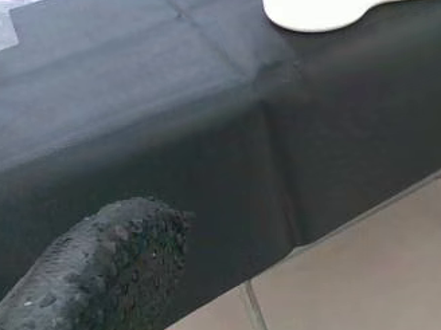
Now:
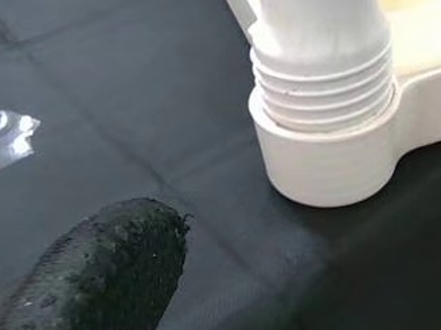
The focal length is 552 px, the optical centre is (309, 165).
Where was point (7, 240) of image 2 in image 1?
[57, 36]
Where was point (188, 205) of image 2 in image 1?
[197, 26]
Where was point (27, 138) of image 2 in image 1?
out of view
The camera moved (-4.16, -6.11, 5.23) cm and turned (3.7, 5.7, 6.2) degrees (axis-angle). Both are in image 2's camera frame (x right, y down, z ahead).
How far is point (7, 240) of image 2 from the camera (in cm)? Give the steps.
Same point in image 1: (57, 36)
Lens distortion: small
With the camera's turn undone = (57, 36) rotated by (-3.7, -5.7, -6.2) degrees = (-21, 99)
Disparity in y = 99 - 240 = -141 px
Pixels from centre = 99 - 165 = -66 px
Depth = (focal length × move down - pixels from centre × move ahead) / disparity = (552 × (-6.11) - (-66) × 5.23) / (-141) = (-3372.72 - (-345.18)) / (-141) = -3027.54 / (-141) = 21.5 cm
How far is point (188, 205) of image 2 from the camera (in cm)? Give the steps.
Same point in image 1: (197, 26)
Lens distortion: small
With the camera's turn undone = (197, 26) rotated by (-3.7, -5.7, -6.2) degrees = (128, 76)
Disparity in y = 76 - 205 = -129 px
Pixels from centre = 76 - 165 = -89 px
Depth = (focal length × move down - pixels from centre × move ahead) / disparity = (552 × (-6.11) - (-89) × 5.23) / (-129) = (-3372.72 - (-465.47)) / (-129) = -2907.25 / (-129) = 22.5 cm
